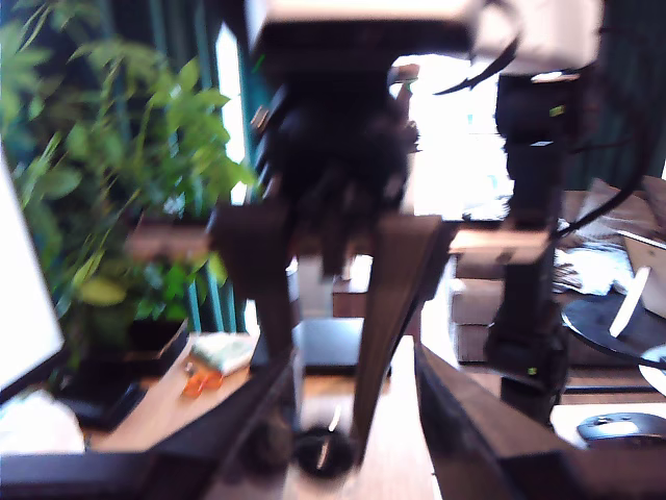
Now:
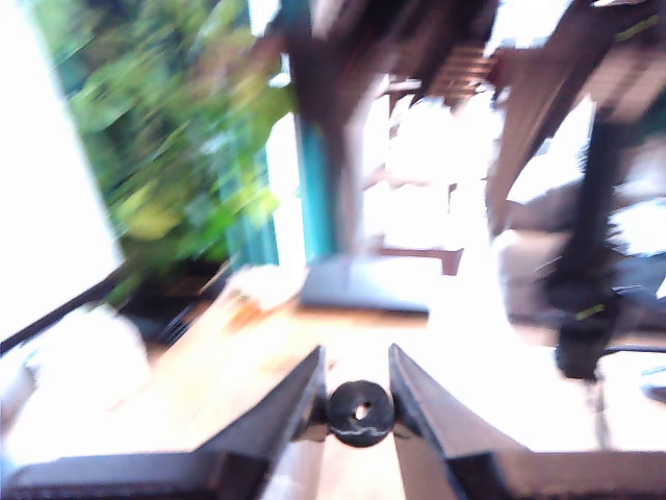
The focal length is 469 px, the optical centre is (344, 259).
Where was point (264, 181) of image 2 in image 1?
hidden
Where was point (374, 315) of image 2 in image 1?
[332, 374]
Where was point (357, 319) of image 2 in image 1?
[315, 379]
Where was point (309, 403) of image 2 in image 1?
on the gripper
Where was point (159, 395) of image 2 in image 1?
hidden
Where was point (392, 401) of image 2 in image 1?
on the gripper
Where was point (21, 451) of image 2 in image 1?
out of view
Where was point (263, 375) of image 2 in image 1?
hidden
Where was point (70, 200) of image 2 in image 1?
[15, 277]
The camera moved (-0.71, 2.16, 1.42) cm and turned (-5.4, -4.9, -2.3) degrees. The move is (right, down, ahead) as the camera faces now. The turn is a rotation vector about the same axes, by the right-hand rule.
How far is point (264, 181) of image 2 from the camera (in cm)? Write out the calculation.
In image 1: hidden, so can't triangulate
Estimated depth ~ 79.1 cm
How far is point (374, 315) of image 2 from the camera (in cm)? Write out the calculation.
In image 1: (332, 374)
Lens distortion: small
Corrected for the turn = (332, 374) rotated by (5.4, 4.9, 2.3) degrees = (368, 328)
Parallax in y = 328 - 315 = 13 px
Pixels from centre = 328 - 259 = 69 px
Depth = (focal length * move down - pixels from centre * move ahead) / parallax = (469 * 2.16 - 69 * 1.42) / 13 = (1013.04 - 97.98) / 13 = 915.06 / 13 = 70.4 cm
